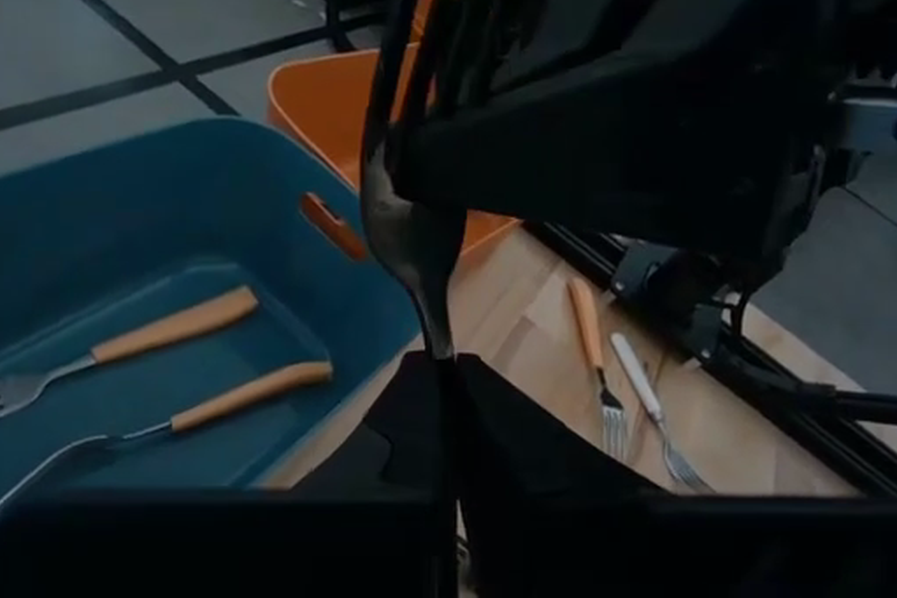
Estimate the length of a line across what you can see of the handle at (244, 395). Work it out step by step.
Actual size ~ 10.8 cm
Edges: (170, 422), (330, 364)
Size in the image = sqrt((330 - 170)**2 + (422 - 364)**2) = 170 px
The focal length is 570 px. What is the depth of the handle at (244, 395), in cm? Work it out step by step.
Distance = focal length * actual size / size in the image = 570 * 10.8 / 170 = 36.2 cm
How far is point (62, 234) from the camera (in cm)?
30.9
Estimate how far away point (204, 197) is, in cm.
37.7
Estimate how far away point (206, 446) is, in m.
0.338
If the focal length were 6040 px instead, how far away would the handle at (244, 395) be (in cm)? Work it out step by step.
Distance = focal length * actual size / size in the image = 6040 * 10.8 / 170 = 383.7 cm
